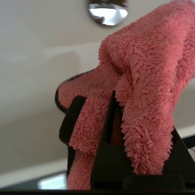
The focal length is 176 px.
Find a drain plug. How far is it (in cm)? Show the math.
Location: (107, 12)
Endpoints: (88, 13), (127, 13)
Apparent span = 127 - 88 = 39 px
True span ≈ 7.3 cm
Distance = focal length × true span / apparent span = 176 × 7.3 / 39 = 32.9 cm
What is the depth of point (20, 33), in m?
0.271
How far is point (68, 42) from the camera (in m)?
0.300
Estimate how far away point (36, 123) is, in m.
0.278
